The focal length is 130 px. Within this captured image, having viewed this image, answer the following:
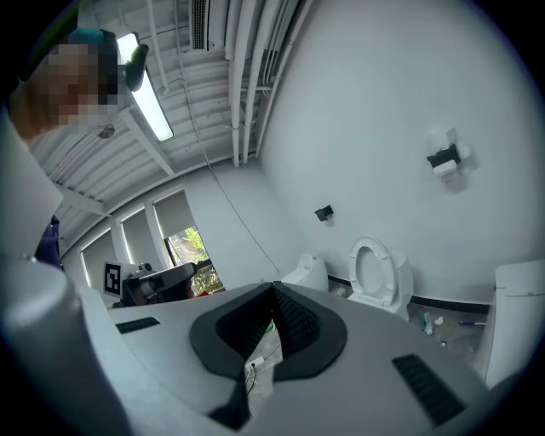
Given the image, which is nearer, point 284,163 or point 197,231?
point 284,163

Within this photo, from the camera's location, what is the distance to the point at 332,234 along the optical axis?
1.443 metres

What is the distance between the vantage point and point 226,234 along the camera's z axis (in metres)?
2.122

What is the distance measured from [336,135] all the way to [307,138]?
0.355 meters

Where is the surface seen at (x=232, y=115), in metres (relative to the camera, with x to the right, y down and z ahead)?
(-0.479, -1.242, 1.247)

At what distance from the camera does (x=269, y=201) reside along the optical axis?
7.863 ft

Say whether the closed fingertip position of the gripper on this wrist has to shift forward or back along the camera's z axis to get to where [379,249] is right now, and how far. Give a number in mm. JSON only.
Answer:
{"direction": "forward", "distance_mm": 517}

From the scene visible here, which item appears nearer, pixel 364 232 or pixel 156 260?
pixel 364 232

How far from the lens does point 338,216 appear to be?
48.98 inches

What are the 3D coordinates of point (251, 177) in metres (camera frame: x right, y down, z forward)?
(-0.416, -0.811, 2.407)

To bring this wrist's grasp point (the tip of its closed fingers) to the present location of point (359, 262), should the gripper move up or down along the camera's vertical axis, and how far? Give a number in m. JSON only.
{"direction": "down", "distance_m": 0.258}

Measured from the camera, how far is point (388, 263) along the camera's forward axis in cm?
56.2

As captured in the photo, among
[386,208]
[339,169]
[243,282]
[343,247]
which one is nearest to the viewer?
[386,208]

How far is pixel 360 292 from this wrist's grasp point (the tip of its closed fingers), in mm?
1032

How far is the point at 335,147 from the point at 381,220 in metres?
0.698

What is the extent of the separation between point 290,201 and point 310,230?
554mm

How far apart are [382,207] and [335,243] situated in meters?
0.792

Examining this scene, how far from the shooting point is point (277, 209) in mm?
2399

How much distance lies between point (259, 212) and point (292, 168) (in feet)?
3.384

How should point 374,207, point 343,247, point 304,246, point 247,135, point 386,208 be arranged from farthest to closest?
point 304,246 → point 247,135 → point 343,247 → point 374,207 → point 386,208

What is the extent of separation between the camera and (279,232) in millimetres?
2337

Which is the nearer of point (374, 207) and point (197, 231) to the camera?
point (374, 207)

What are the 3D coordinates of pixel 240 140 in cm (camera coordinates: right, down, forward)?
(-56.8, -138.7, 200.0)

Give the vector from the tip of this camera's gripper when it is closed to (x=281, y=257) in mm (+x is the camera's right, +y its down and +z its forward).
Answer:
(160, 646, 2158)

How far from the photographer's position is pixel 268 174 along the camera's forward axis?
2.379m

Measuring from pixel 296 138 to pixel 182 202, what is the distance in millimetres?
2237

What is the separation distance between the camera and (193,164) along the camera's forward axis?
196.0 centimetres
